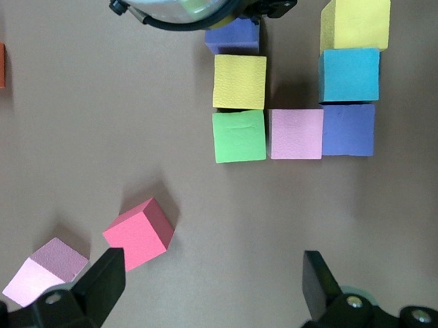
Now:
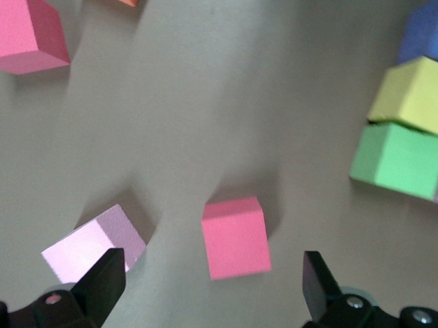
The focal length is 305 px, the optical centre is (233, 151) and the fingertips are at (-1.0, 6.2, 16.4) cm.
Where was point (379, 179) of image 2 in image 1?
[220, 159]
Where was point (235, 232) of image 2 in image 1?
[130, 233]
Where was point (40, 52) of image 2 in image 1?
out of view
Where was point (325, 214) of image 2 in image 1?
[211, 194]
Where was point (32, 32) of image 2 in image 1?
out of view
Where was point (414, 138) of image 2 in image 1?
[234, 118]
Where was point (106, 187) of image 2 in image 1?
[43, 227]
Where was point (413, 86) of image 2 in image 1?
[214, 80]
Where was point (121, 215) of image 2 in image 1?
[59, 245]
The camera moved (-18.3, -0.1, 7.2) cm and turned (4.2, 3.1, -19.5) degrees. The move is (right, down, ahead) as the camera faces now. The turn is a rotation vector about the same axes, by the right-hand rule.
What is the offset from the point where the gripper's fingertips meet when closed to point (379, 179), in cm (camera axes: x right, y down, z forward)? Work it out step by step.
Same point in image 1: (220, 159)
Lens distortion: small
Without the rotation = (220, 159) rotated by (-4.2, -3.1, 19.5) degrees = (198, 173)
Parallax in x = 198 - 379 = -181 px
Pixels from centre = 198 - 233 = -35 px
Depth = (focal length · move right - pixels from centre · move ahead) / parallax = (305 · (-18.3) - (-35) · 7.2) / (-181) = (-5581.5 - (-252)) / (-181) = -5329.5 / (-181) = 29.4 cm
Right of the camera ≈ 14.2 cm
Down from the camera ≈ 2.8 cm
Offset = (right, down, depth) - fingertips = (14.2, 2.8, 29.4) - (-1.0, 6.2, 16.4) = (15.2, -3.4, 13.0) cm
Between the fingers? no
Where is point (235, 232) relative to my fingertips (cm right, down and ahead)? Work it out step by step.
Same point in image 1: (130, 233)
Lens distortion: small
Without the rotation = (130, 233) rotated by (-4.2, -3.1, 19.5) degrees = (83, 215)
Parallax in x = 83 - 235 = -152 px
Pixels from centre = 83 - 233 = -150 px
Depth = (focal length · move right - pixels from centre · move ahead) / parallax = (305 · (-18.3) - (-150) · 7.2) / (-152) = (-5581.5 - (-1080)) / (-152) = -4501.5 / (-152) = 29.6 cm
Right of the camera = (x - centre x) · depth / focal length = (235 - 233) · 29.6 / 305 = 0.2 cm
Down from the camera = (y - centre y) · depth / focal length = (232 - 151) · 29.6 / 305 = 7.9 cm
Offset = (right, down, depth) - fingertips = (0.2, 7.9, 29.6) - (-1.0, 6.2, 16.4) = (1.2, 1.7, 13.2) cm
Between the fingers? no
